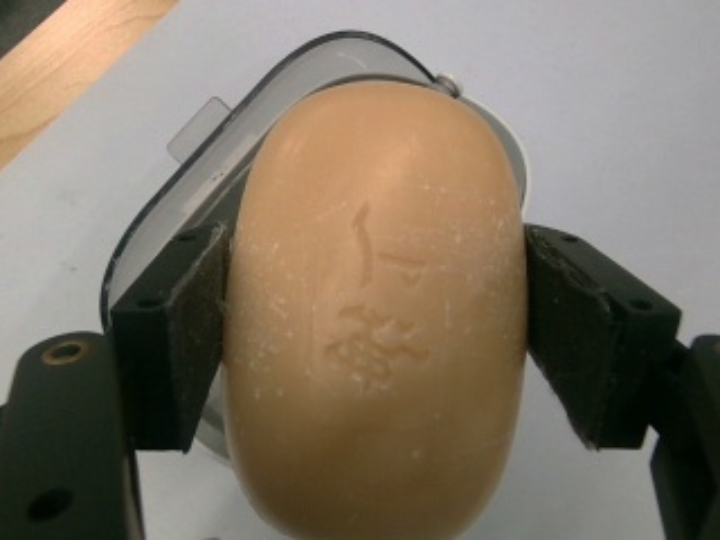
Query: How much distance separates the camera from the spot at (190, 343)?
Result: Approximately 7.8 centimetres
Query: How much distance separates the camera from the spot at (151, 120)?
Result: Approximately 20.2 centimetres
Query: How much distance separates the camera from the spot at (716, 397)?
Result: Approximately 6.3 centimetres
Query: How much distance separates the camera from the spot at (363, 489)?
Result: Approximately 7.9 centimetres
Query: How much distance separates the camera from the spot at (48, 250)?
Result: Approximately 18.9 centimetres
